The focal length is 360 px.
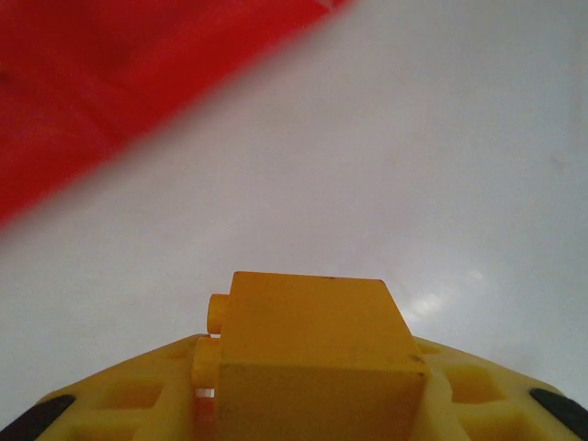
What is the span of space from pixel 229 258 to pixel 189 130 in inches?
2.81

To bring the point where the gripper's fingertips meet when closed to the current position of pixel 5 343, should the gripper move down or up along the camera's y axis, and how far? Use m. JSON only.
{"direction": "down", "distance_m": 0.033}

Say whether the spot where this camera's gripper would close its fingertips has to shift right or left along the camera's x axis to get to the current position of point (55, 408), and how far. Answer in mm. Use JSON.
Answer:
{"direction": "left", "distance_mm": 41}

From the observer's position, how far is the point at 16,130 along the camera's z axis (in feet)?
0.475

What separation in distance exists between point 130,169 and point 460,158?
17.8cm

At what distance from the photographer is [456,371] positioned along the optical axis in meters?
0.071

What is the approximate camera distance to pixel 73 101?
0.443 feet

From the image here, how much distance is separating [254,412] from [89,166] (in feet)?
0.464

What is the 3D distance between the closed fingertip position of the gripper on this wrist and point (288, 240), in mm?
107

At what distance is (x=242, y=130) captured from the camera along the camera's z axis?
7.48 inches

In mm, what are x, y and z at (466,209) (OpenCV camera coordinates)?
(95, -6, 199)

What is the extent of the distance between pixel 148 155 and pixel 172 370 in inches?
5.66

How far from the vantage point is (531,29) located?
0.189m

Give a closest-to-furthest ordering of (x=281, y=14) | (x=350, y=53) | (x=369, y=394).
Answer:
(x=369, y=394) → (x=281, y=14) → (x=350, y=53)

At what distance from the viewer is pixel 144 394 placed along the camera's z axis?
2.76 inches

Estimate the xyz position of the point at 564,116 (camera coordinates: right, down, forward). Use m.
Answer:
(0.148, -0.057, 0.195)

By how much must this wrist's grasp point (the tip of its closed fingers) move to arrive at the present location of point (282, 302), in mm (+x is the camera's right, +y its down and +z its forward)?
(-4, -17, -15)

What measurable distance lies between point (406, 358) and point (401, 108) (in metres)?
0.156

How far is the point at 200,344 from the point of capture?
7.4cm

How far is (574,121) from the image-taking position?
0.196 m

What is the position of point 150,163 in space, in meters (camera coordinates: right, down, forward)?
(-0.076, -0.030, 0.190)

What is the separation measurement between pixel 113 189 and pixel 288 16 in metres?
0.124

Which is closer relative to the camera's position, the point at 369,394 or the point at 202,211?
the point at 369,394

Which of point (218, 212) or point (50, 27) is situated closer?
point (50, 27)

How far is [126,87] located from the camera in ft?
0.467

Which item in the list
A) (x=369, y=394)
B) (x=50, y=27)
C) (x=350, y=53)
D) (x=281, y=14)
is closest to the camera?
(x=369, y=394)
